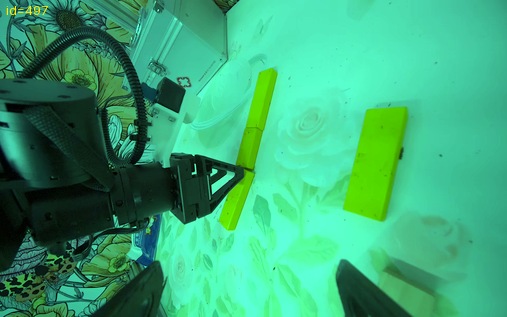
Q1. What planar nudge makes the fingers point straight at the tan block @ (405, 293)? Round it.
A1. 11cm right, 4cm down

